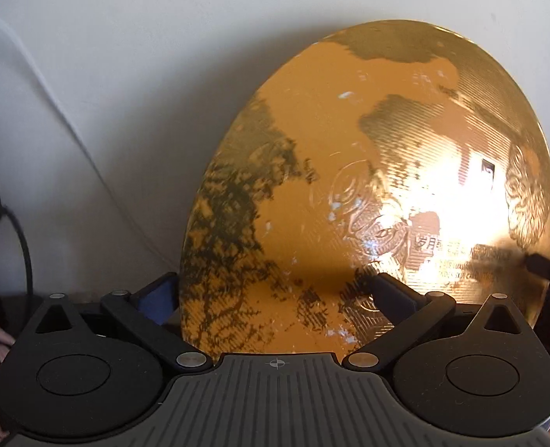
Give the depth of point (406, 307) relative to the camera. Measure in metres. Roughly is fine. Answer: 0.10 metres
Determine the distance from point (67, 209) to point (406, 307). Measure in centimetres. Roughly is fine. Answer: 22 centimetres
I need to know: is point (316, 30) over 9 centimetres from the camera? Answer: yes
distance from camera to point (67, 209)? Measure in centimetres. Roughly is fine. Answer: 18 centimetres
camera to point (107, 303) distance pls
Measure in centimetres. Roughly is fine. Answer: 8 centimetres
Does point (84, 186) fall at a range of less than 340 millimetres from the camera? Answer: yes
